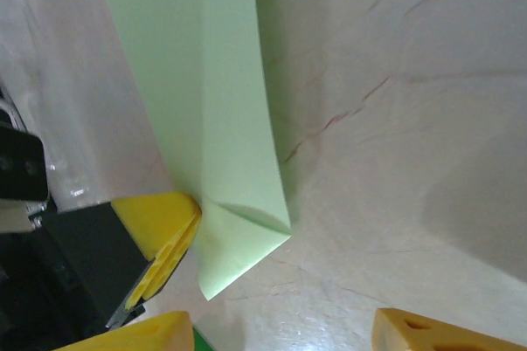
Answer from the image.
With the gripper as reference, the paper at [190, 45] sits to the left.
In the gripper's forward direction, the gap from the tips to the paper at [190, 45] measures 8.3cm.
